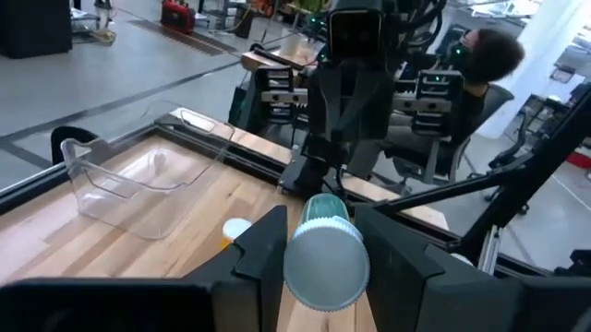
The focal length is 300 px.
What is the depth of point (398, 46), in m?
0.302
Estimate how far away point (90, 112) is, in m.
2.231
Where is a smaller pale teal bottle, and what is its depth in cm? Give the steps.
Position in the image: (325, 259)
Endpoints: (285, 252), (367, 252)
Apparent size = 367 − 285 = 82 px
Actual size ≈ 2.4 cm
Depth = focal length × actual size / apparent size = 300 × 2.4 / 82 = 8.8 cm
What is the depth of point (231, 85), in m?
3.601
